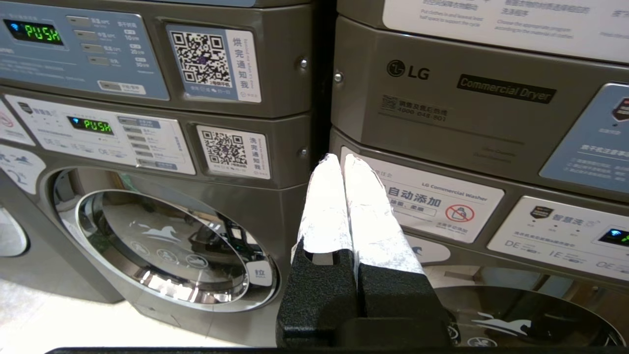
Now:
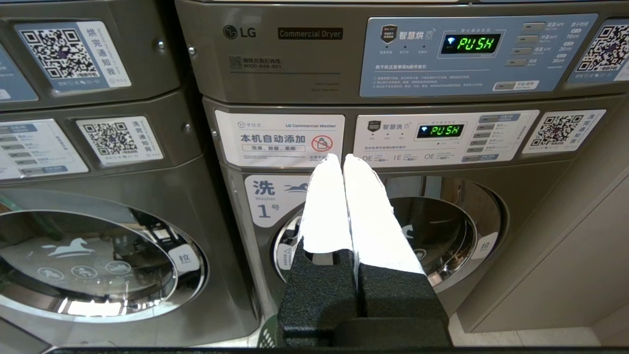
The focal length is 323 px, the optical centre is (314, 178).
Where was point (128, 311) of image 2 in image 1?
[196, 300]
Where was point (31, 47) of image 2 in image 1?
[176, 49]
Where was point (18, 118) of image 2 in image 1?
[147, 113]
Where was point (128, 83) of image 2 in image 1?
[258, 100]
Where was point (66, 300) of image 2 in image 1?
[148, 272]
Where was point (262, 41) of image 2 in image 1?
[433, 86]
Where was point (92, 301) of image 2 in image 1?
[169, 280]
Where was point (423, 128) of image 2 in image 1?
[615, 231]
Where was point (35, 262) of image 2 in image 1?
[131, 235]
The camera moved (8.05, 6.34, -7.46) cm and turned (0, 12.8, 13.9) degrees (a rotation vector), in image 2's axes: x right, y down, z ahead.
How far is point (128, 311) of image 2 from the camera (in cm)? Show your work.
Match in image 1: (196, 300)
Lens distortion: small
Without the rotation = (196, 300) rotated by (0, -12.8, -13.9) degrees = (145, 349)
Shift in y = 349 - 311 = 38 px
Pixels from centre = 349 - 178 = 171 px
Depth = (focal length × move down - pixels from centre × move ahead) / shift = (323 × 6.34 - 171 × (-7.46)) / 38 = (2047.82 - (-1275.66)) / 38 = 3323.48 / 38 = 87.5 cm
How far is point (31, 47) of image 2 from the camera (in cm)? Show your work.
Match in image 1: (176, 49)
Lens distortion: small
Without the rotation = (176, 49) rotated by (0, -12.8, -13.9) degrees = (47, 82)
Shift in y = 82 - 47 = 35 px
Pixels from centre = 82 - 178 = -96 px
Depth = (focal length × move down - pixels from centre × move ahead) / shift = (323 × 6.34 - (-96) × (-7.46)) / 35 = (2047.82 - 716.16) / 35 = 1331.66 / 35 = 38.0 cm
